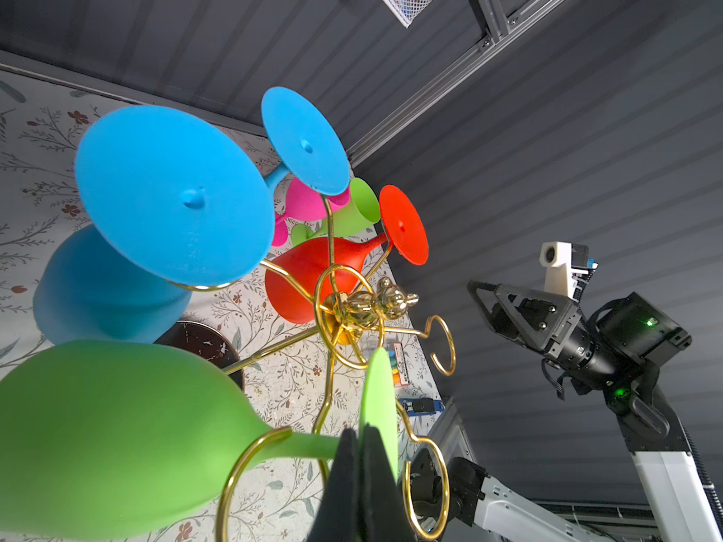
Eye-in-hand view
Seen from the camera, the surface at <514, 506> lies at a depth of 49.2 centimeters.
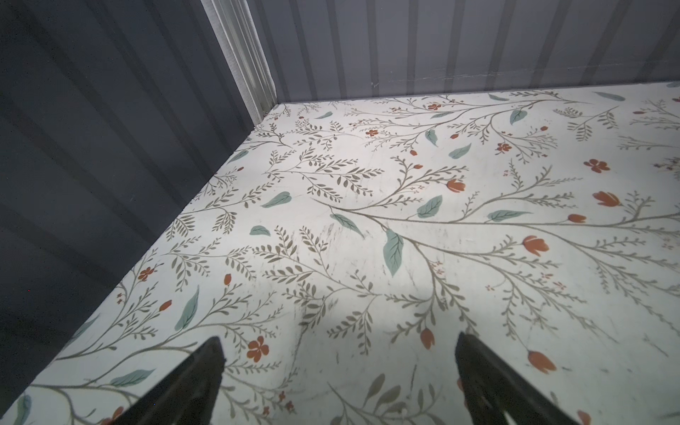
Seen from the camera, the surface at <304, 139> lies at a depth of 32.2 centimeters.
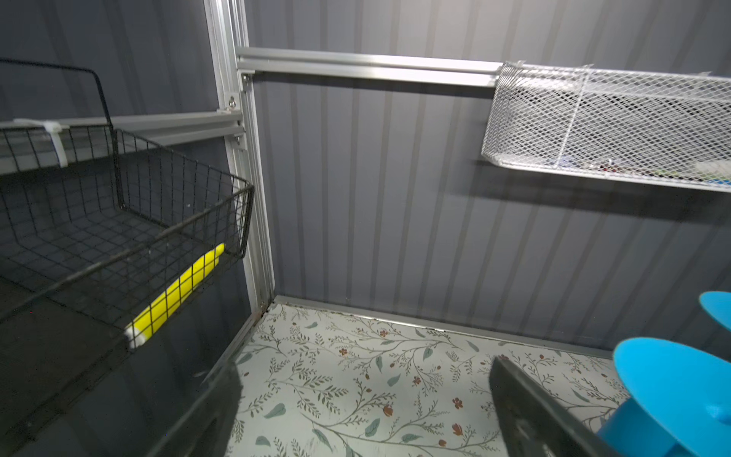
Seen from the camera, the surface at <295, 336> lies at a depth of 51.8 centimeters.
